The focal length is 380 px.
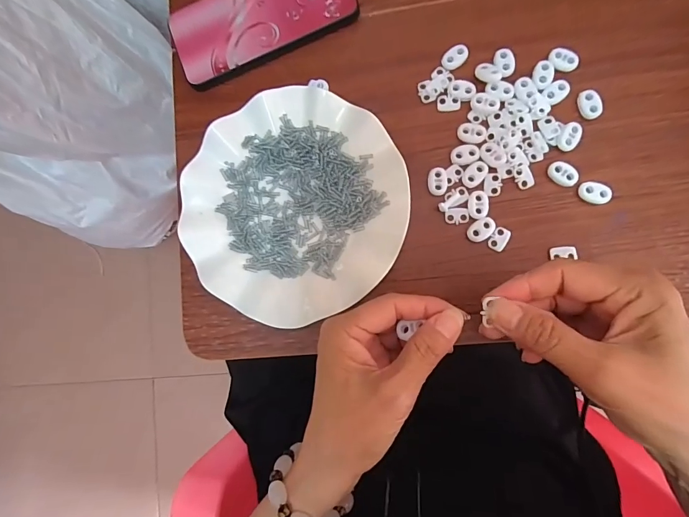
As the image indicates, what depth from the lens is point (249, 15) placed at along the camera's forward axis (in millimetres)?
339

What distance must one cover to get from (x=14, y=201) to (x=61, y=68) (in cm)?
28.0

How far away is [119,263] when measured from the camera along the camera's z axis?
5.499ft

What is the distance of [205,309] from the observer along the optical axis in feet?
1.083

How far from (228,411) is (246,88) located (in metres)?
0.344

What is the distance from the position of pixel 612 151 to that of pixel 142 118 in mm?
611

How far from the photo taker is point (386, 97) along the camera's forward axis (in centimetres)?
32.4

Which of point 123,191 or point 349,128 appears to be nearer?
point 349,128

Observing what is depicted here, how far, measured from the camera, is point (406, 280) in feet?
1.031

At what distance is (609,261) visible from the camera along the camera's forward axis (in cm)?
28.9

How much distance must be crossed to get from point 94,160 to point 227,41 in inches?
13.98

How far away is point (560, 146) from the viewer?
0.973 ft

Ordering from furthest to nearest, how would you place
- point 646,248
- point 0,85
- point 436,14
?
point 0,85
point 436,14
point 646,248

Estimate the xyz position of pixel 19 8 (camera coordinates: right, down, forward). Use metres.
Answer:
(-0.385, -0.297, 0.448)

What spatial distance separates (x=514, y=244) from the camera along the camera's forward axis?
0.981 feet

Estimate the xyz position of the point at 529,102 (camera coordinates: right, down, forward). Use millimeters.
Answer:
(147, -124, 301)

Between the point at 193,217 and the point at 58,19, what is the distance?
15.39 inches

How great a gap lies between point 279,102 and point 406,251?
0.164 metres

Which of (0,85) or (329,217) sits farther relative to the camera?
(0,85)

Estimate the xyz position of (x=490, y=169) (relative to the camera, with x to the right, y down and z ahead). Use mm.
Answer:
(117, -71, 304)

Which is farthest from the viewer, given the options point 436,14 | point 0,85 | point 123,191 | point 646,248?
point 123,191

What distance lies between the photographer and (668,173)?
0.948 feet

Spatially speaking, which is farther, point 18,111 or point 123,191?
point 123,191
